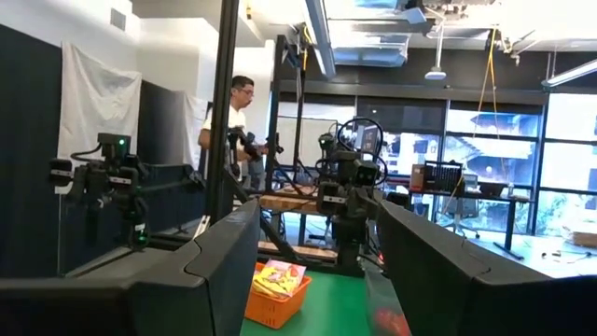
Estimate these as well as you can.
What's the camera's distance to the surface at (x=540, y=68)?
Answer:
141.2 inches
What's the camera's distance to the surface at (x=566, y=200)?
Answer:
143.9 inches
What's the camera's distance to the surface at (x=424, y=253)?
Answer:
3.0 inches
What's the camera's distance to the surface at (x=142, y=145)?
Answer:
93.8 inches
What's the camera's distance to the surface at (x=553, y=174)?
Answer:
143.8 inches
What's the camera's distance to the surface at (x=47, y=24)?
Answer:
80.6 inches
